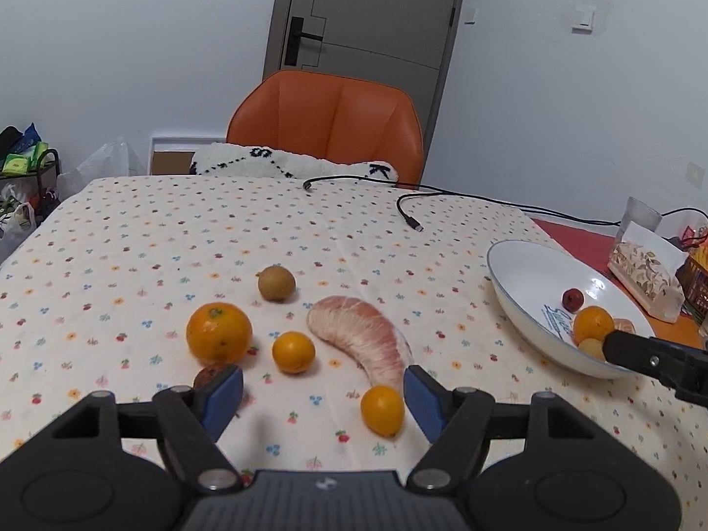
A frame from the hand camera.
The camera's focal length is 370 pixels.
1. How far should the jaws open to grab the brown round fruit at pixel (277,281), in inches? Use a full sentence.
The brown round fruit at pixel (277,281) is approximately 1.1 in in width.
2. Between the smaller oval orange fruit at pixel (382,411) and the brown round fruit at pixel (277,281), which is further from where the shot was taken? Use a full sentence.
Between the brown round fruit at pixel (277,281) and the smaller oval orange fruit at pixel (382,411), the greater distance from the camera belongs to the brown round fruit.
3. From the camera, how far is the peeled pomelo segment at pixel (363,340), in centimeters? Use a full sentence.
The estimated depth of the peeled pomelo segment at pixel (363,340) from the camera is 23.1 cm.
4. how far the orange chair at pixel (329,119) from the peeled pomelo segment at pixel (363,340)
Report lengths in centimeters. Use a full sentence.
Measured point to point, the orange chair at pixel (329,119) and the peeled pomelo segment at pixel (363,340) are 78.2 cm apart.
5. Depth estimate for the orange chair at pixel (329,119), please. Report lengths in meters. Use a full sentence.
The range from the camera to the orange chair at pixel (329,119) is 0.866 m.
